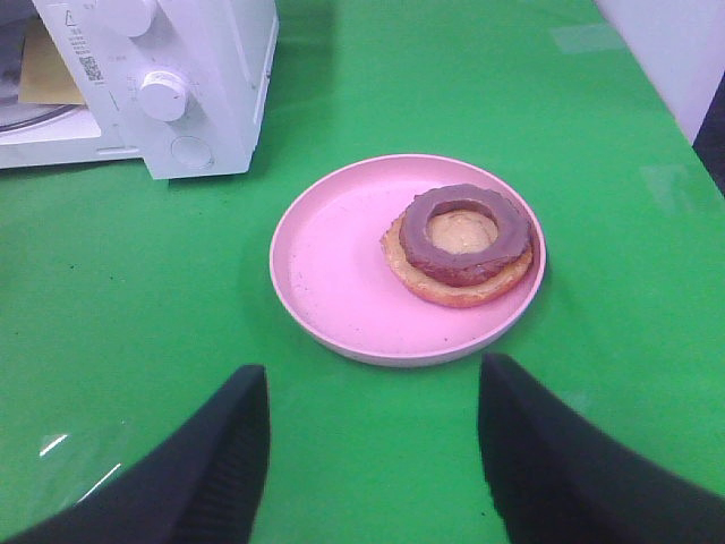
> So how far away from us is the pink plate at (341,273) in this picture in centimeters?
46.0
> So how far away from us is pixel (636,117) in this picture in centimeters?
56.9
> So how far away from us is pixel (350,252) in this picture in centimeters?
47.3
> So how far away from us is pixel (318,252) in this picture in centimeters?
47.5
> So how far away from us is pixel (543,322) in this picture in centimeters?
42.7
> So how far away from us is pixel (199,44) in this picture in centimeters?
42.8
> Can you estimate how far the pink plate at (341,273) is from pixel (318,252) in centimeters?
3.0
